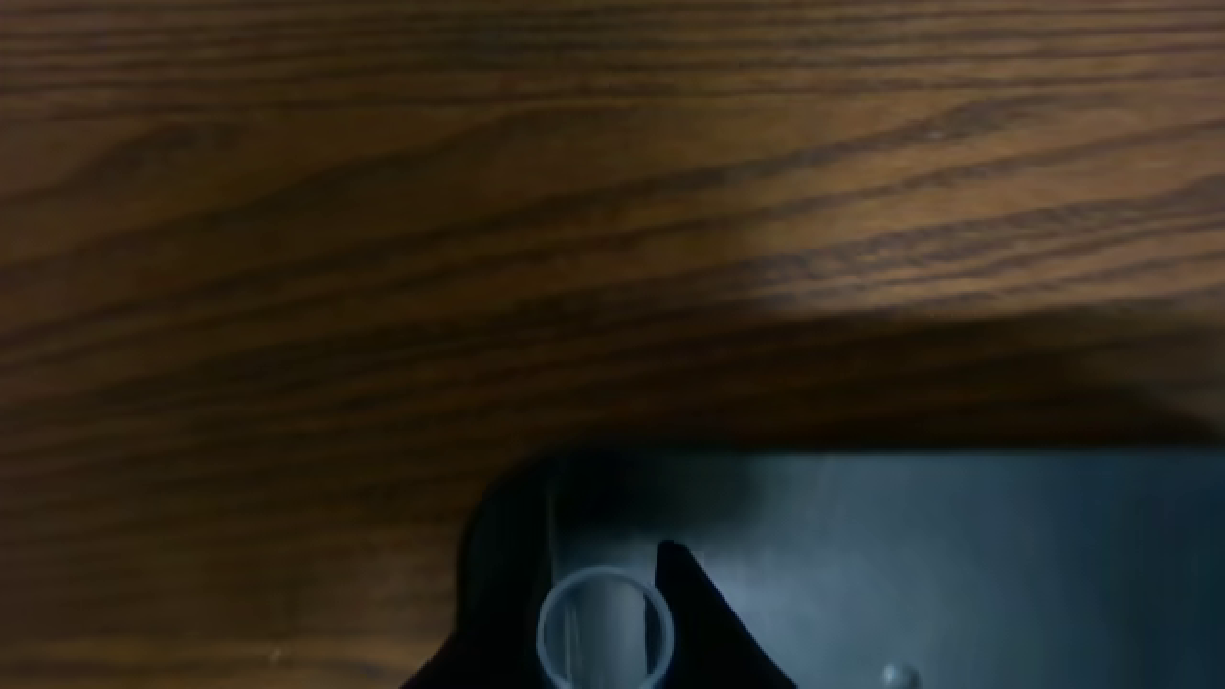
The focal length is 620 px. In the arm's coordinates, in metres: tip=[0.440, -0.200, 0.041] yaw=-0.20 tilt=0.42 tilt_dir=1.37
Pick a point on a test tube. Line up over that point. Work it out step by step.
Test tube: pixel (603, 634)
Where the gripper would land: (604, 497)
Offset right in the picture ~ 0.001 m
Offset up in the picture ~ -0.029 m
Picture right, in the arm's axes = (cos(yaw), sin(yaw)) = (cos(-0.20), sin(-0.20)) = (0.980, -0.199)
Picture up, in the arm's axes = (-sin(yaw), cos(yaw)) = (0.199, 0.980)
Move = offset right * picture right + offset up * picture up = 0.001 * (0.980, -0.199) + (-0.029) * (0.199, 0.980) = (-0.005, -0.029) m
Goal = tip + move = (0.440, -0.200) + (-0.005, -0.029) = (0.435, -0.229) m
Distance to move = sqrt((-0.005)**2 + (-0.029)**2) = 0.029 m
Already lined up (within 0.02 m)? 0.029 >= 0.02, so no
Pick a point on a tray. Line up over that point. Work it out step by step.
Tray: pixel (996, 555)
Where the gripper would land: (604, 497)
Offset right in the picture ~ 0.089 m
Offset up in the picture ~ -0.012 m
Picture right, in the arm's axes = (cos(yaw), sin(yaw)) = (cos(-0.20), sin(-0.20)) = (0.980, -0.199)
Picture up, in the arm's axes = (-sin(yaw), cos(yaw)) = (0.199, 0.980)
Move = offset right * picture right + offset up * picture up = 0.089 * (0.980, -0.199) + (-0.012) * (0.199, 0.980) = (0.085, -0.029) m
Goal = tip + move = (0.440, -0.200) + (0.085, -0.029) = (0.525, -0.229) m
Distance to move = sqrt(0.085**2 + (-0.029)**2) = 0.090 m
Already lined up (within 0.02 m)? 0.090 >= 0.02, so no
